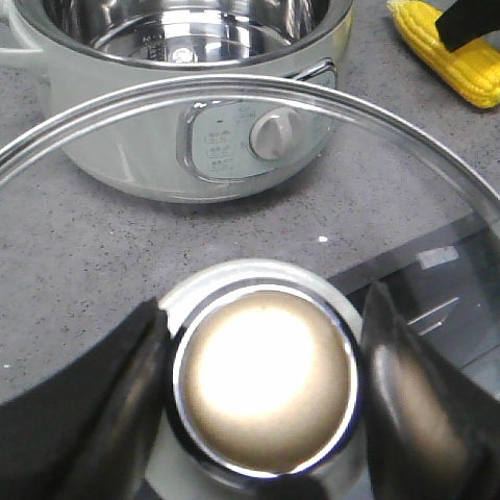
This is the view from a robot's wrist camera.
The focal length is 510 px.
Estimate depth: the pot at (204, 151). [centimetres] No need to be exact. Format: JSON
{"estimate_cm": 33}
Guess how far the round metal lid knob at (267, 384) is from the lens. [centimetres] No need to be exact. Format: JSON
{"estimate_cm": 11}
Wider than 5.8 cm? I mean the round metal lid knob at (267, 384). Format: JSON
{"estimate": false}
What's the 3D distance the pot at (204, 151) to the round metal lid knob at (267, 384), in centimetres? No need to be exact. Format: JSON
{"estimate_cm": 24}
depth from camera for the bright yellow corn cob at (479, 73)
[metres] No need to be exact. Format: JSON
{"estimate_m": 0.48}
